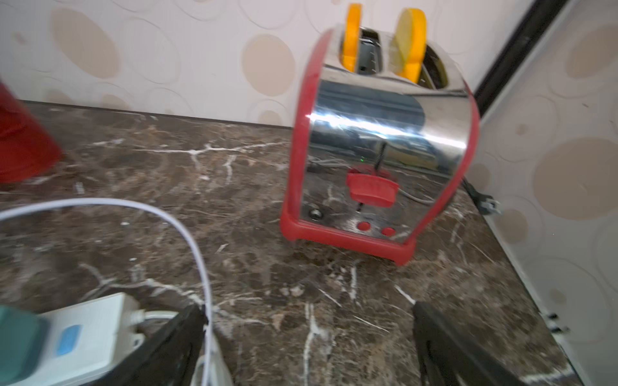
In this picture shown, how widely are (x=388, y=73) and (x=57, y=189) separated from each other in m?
0.460

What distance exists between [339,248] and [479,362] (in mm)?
236

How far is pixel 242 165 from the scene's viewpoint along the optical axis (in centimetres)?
38.2

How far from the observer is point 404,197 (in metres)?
0.208

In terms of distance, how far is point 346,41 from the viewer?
213 mm

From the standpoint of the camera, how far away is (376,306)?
25.6 cm

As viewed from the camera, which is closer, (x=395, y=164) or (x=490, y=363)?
(x=490, y=363)

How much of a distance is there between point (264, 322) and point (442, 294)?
0.220m

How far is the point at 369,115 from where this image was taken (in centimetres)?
17.9

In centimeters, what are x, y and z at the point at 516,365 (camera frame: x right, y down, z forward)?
(22.4, 17.4, 23.1)

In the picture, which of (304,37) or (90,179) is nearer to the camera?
(90,179)

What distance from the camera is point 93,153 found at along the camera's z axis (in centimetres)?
36.1

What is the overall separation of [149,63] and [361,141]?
1.530 ft

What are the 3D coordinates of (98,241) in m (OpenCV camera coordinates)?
(-0.262, 0.058, 0.269)

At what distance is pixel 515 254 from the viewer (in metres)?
0.362

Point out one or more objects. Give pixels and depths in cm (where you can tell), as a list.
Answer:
- white power strip [87,337]: 19.1 cm
- white cable [187,233]
- teal adapter [16,344]
- red toaster [384,150]: 18.6 cm

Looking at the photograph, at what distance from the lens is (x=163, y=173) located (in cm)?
35.0

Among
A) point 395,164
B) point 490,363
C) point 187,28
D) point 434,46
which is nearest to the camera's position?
point 490,363
